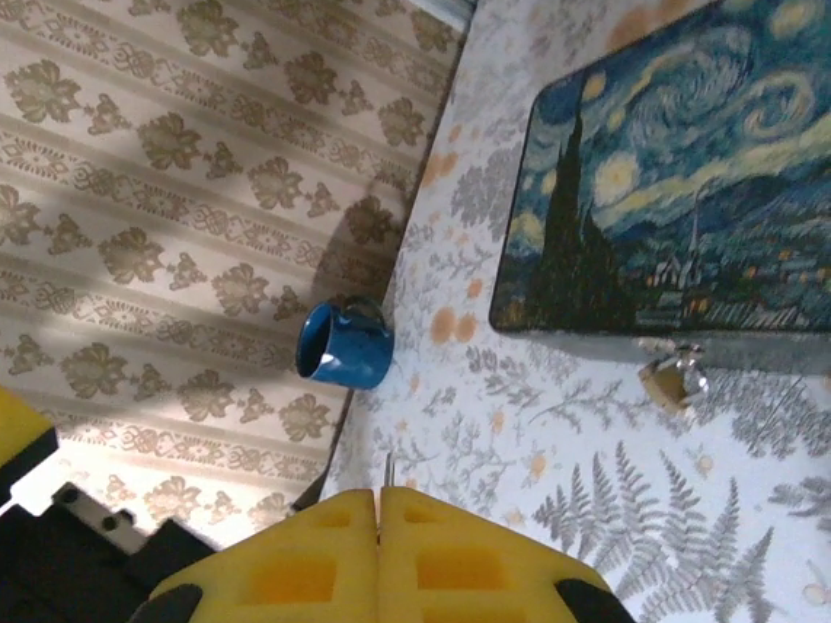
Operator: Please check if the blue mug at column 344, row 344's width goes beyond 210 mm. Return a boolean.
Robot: false
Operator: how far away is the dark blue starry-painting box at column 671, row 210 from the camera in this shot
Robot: The dark blue starry-painting box at column 671, row 210 sits about 0.275 m away.
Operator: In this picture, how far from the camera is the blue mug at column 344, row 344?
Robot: 0.613 m, roughly.
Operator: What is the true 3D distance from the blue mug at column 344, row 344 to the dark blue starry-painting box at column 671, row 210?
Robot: ~0.391 m
